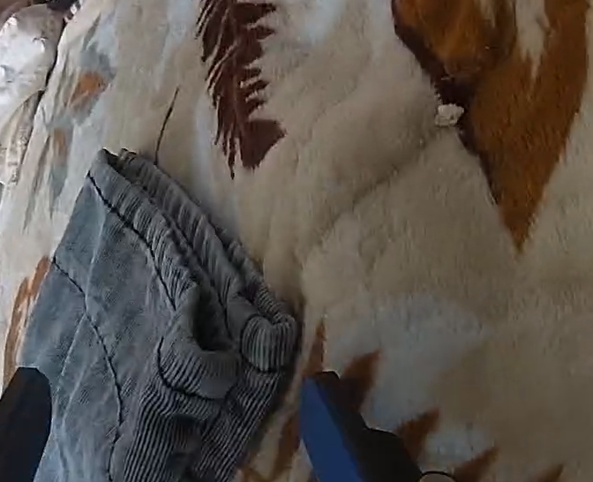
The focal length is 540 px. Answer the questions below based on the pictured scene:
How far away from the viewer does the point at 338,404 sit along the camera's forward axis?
10.4 cm

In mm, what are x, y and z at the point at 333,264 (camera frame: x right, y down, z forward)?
(10, 6, 142)

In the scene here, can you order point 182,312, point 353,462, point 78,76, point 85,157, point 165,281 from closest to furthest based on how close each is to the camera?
point 353,462 < point 182,312 < point 165,281 < point 85,157 < point 78,76

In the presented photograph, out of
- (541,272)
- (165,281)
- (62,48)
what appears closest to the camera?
(541,272)

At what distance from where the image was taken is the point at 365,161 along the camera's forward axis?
0.14 meters

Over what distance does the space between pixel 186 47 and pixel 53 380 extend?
0.617 ft

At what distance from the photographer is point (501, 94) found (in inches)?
4.91

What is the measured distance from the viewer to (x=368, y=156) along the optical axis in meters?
0.14

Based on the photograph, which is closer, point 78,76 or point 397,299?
point 397,299

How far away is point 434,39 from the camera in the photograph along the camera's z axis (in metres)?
0.14

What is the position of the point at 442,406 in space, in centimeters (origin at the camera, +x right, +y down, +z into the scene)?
(3.4, 3.7, 11.6)

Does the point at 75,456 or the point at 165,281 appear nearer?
the point at 165,281

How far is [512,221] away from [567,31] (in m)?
0.05

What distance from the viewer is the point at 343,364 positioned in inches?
5.34

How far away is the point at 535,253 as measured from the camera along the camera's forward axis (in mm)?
113

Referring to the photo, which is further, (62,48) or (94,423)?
(62,48)

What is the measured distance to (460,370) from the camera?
0.12m

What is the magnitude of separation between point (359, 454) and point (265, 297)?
75mm

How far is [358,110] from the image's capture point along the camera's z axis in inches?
5.68

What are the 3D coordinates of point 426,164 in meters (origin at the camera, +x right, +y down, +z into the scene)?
(0.034, -0.019, 0.134)

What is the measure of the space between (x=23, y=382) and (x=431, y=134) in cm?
11.3

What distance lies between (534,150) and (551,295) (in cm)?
3.3

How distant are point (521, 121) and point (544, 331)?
48mm
